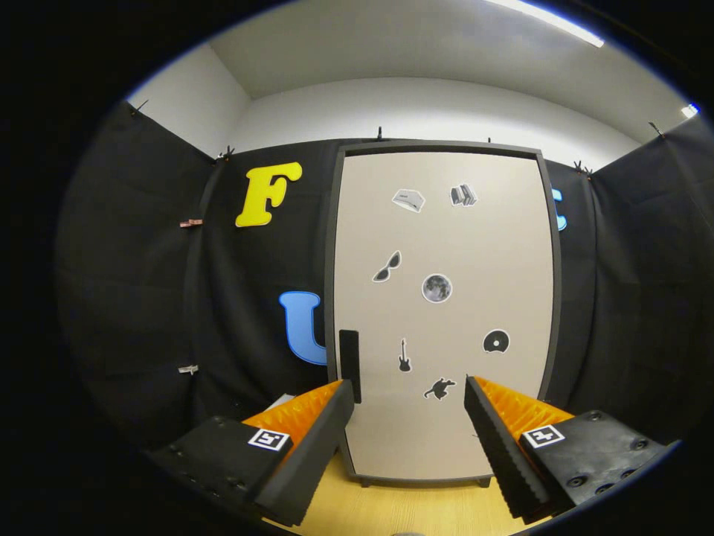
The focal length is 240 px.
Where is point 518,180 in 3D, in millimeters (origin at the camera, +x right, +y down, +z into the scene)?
(260, -176, 319)

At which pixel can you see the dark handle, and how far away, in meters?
(349,365), 0.359 meters

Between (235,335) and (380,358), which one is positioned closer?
(380,358)

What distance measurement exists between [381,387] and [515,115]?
1567 millimetres

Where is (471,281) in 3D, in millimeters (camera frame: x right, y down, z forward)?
(165, 21, 326)

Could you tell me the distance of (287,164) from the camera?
909mm

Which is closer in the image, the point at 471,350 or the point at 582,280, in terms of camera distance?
the point at 471,350

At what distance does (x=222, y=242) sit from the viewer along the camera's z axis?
91.9 centimetres

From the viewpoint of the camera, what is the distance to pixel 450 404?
31.2cm

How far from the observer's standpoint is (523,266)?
0.305 meters

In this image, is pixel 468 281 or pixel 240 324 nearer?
pixel 468 281

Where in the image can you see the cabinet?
[440, 469]

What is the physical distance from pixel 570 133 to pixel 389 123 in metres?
1.125

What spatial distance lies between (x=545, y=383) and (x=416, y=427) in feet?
0.784

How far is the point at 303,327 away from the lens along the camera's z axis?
83.2 centimetres

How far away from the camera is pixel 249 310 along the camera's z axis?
0.883 meters

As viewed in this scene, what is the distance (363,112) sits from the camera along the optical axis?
3.165 ft

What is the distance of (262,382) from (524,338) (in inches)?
38.03

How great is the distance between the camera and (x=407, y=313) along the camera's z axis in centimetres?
34.6
